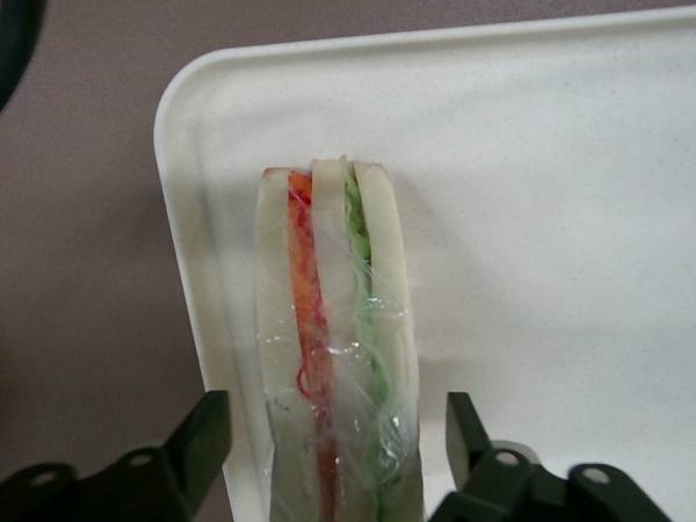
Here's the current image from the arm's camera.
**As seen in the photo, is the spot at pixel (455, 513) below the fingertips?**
yes

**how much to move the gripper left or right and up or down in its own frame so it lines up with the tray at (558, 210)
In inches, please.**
right 3.2 inches, up 2.7 inches

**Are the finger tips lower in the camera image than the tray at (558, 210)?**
yes

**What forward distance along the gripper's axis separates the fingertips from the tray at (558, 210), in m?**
0.019 metres

